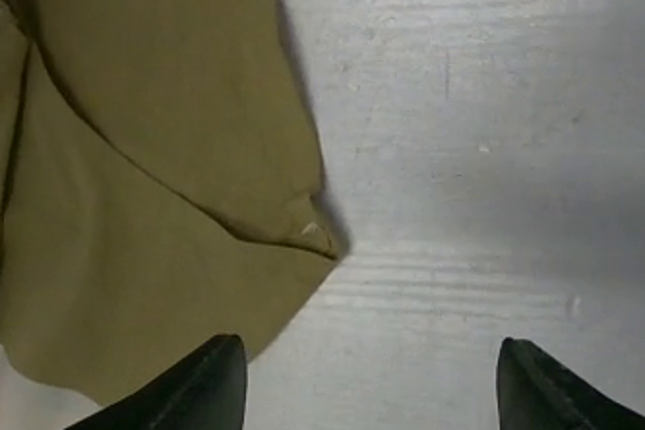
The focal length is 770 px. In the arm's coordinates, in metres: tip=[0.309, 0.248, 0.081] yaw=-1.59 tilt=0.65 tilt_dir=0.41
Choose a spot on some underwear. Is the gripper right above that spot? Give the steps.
Underwear: pixel (47, 74)
Where the gripper would land: (435, 245)
Error right in the picture ≈ -0.122 m
Error up in the picture ≈ 0.044 m
Picture right, in the arm's axes = (cos(yaw), sin(yaw)) = (cos(-1.59), sin(-1.59)) = (-0.019, -1.000)
Picture up, in the arm's axes = (-sin(yaw), cos(yaw)) = (1.000, -0.019)
Move = error right · picture right + error up · picture up = -0.122 · (-0.019, -1.000) + 0.044 · (1.000, -0.019) = (0.046, 0.121) m
Target = tip + move = (0.309, 0.248) + (0.046, 0.121) = (0.355, 0.369) m
Length of the move = √(0.046² + 0.121²) = 0.129 m
Lined up (within 0.02 m)? 0.129 ≥ 0.02, so no
